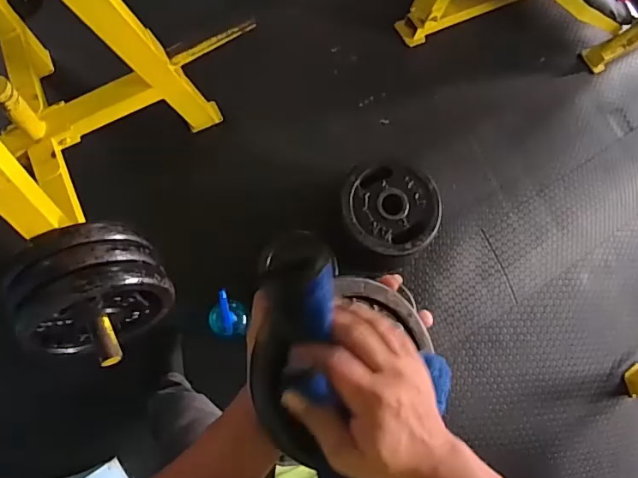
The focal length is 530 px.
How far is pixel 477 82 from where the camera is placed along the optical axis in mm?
1464

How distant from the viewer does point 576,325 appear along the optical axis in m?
1.405

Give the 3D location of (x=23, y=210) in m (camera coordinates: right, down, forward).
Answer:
(-0.447, -0.033, 0.715)

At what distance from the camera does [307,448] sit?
0.349m

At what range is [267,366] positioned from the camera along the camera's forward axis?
35.9 centimetres

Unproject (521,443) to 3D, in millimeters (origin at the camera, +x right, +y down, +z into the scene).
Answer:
(585, 600, 1371)

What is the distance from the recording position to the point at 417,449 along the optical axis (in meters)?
0.325

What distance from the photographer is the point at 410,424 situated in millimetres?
326

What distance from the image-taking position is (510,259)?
1.410m

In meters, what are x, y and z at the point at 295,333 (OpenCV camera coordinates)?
(-0.015, 0.064, 0.352)

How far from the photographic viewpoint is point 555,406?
4.569 ft

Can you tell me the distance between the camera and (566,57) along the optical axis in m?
1.545
